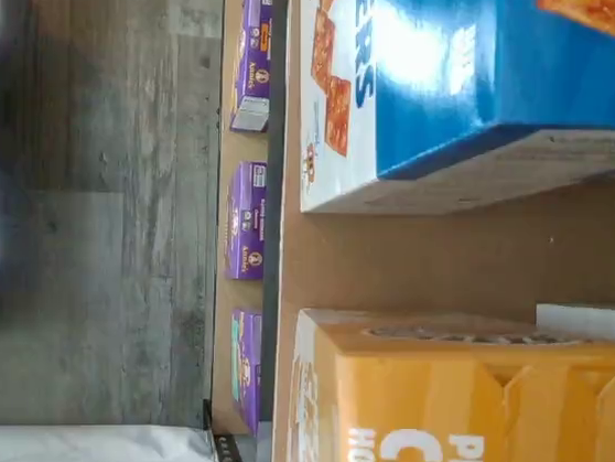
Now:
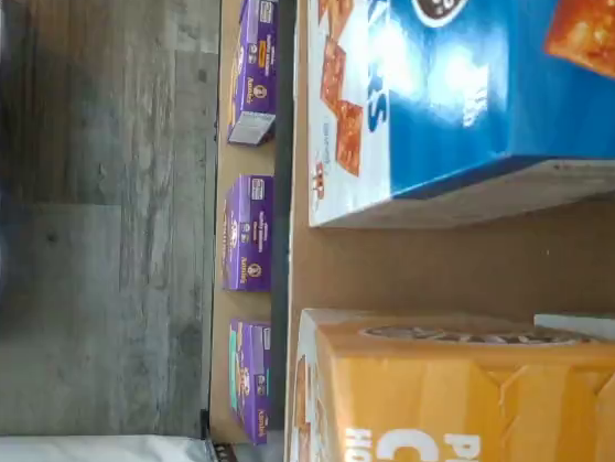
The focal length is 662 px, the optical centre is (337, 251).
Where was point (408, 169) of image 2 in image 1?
[394, 145]
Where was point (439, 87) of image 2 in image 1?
[425, 53]
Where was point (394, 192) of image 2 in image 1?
[380, 171]
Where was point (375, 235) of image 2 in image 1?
[370, 221]
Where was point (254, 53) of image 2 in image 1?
[256, 37]
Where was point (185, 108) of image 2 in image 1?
[188, 95]
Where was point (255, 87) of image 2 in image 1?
[257, 72]
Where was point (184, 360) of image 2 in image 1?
[186, 349]
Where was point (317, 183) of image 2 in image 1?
[308, 166]
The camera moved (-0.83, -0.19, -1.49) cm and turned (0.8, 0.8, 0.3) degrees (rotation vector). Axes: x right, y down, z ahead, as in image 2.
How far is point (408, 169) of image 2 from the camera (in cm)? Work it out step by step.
Match in image 1: (394, 145)
Lens distortion: small
Without the rotation = (394, 145) rotated by (-0.8, -0.8, -0.3) degrees = (384, 154)
Disparity in x = 384 - 408 = -24 px
Pixels from centre = 384 - 337 = 47 px
Depth = (focal length · move right - pixels from centre · move ahead) / disparity = (662 · (-0.83) - 47 · (-1.49)) / (-24) = (-549.46 - (-70.03)) / (-24) = -479.43 / (-24) = 20.0 cm
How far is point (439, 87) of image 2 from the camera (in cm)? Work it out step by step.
Match in image 1: (425, 53)
Lens distortion: small
Without the rotation = (425, 53) rotated by (-0.8, -0.8, -0.3) degrees = (414, 63)
Disparity in x = 414 - 439 = -25 px
Pixels from centre = 414 - 337 = 77 px
Depth = (focal length · move right - pixels from centre · move ahead) / disparity = (662 · (-0.83) - 77 · (-1.49)) / (-25) = (-549.46 - (-114.73)) / (-25) = -434.73 / (-25) = 17.4 cm
